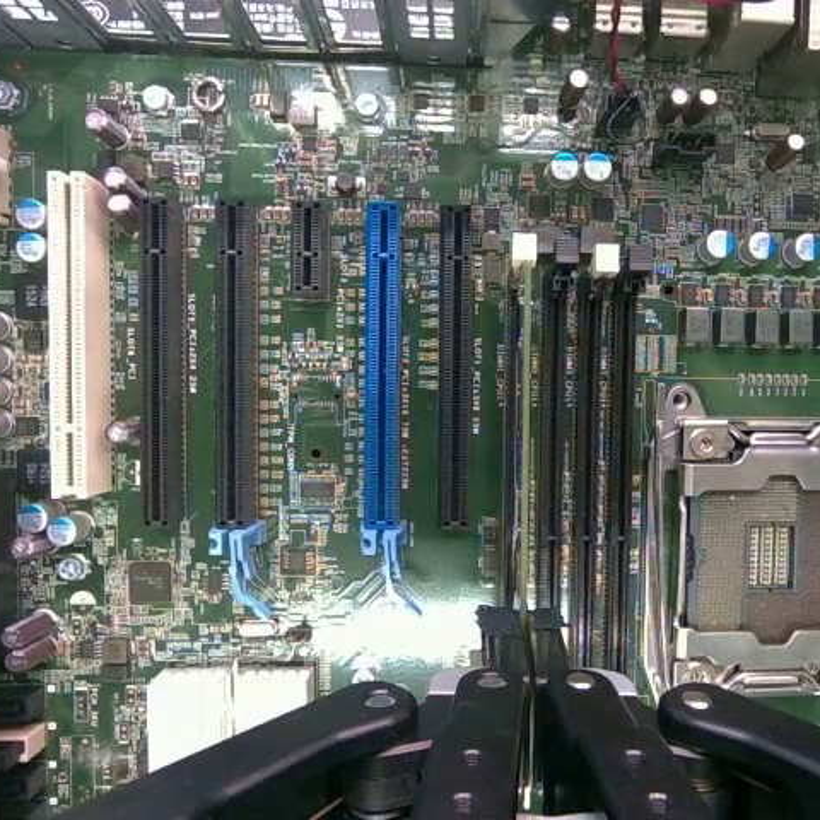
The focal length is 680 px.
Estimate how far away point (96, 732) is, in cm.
19.5
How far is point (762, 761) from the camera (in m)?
0.088
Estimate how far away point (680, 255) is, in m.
0.200
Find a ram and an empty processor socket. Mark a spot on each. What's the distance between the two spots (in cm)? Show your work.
Ram: at (527, 462), depth ≈ 18.9 cm
Empty processor socket: at (773, 547), depth ≈ 20.3 cm
Offset across the image ≈ 8.0 cm
Depth offset = 20.3 - 18.9 = 1.4 cm
Distance = √(offset across the image² + depth offset²) = √(8.0² + 1.4²) = 8.1 cm
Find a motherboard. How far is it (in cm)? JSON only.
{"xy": [316, 463], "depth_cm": 19.6}
